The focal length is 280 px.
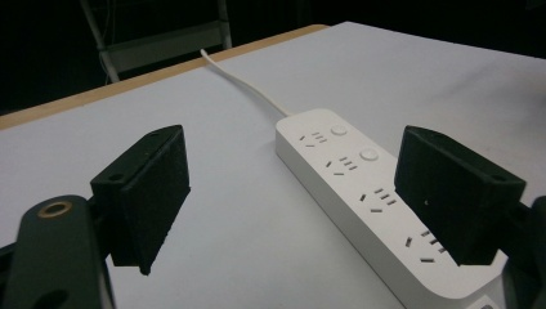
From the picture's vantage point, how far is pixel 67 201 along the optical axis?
7.0 centimetres

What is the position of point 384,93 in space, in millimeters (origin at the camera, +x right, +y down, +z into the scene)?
(157, -87, 393)

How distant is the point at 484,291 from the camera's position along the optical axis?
0.157 meters

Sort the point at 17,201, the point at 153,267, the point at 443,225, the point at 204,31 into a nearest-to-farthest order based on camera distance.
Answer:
the point at 443,225 → the point at 153,267 → the point at 17,201 → the point at 204,31

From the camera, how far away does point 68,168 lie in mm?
292

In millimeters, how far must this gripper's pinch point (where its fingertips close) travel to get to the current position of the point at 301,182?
145

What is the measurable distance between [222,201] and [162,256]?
64 millimetres

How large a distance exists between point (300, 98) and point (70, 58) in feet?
5.698

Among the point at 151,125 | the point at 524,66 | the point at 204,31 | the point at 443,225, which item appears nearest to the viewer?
the point at 443,225

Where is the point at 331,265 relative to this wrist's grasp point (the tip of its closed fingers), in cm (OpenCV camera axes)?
(3.1, 7.6, 8.3)

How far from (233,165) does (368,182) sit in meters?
0.132

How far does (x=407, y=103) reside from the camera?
36.8 cm

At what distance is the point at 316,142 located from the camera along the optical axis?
0.258 metres

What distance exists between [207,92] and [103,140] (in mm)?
158

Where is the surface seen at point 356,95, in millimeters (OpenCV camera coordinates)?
(116, -83, 391)

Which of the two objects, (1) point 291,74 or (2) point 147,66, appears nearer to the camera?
(1) point 291,74

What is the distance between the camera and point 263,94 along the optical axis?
0.370m

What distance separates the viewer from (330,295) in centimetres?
17.8

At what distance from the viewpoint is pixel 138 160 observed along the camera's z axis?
0.080 m

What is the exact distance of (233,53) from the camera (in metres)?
0.570

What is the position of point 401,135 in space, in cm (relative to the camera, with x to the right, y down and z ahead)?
(14.3, -2.1, 31.2)

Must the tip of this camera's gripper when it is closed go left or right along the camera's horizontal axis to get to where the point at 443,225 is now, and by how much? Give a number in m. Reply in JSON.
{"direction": "right", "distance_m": 0.042}

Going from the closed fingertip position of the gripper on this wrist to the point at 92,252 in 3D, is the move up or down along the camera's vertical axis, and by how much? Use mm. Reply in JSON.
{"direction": "down", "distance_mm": 18}

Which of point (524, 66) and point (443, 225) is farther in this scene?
point (524, 66)

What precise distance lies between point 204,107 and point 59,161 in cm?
17.5

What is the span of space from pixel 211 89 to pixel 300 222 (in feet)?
0.909
